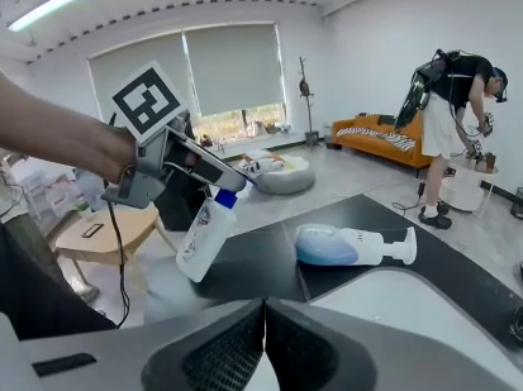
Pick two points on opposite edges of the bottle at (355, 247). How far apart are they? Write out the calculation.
Real span ≈ 4.7 cm
Edges: (355, 230), (355, 265)
Span in pixels = 265 − 230 = 35 px
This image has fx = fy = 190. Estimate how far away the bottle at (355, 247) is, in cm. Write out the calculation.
Depth = focal length × real span / span in pixels = 190 × 4.7 / 35 = 25.5 cm
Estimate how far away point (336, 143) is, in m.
3.51
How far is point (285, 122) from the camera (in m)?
3.73
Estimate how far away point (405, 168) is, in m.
2.34
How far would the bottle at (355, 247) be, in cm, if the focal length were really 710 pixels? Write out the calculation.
Depth = focal length × real span / span in pixels = 710 × 4.7 / 35 = 95.3 cm
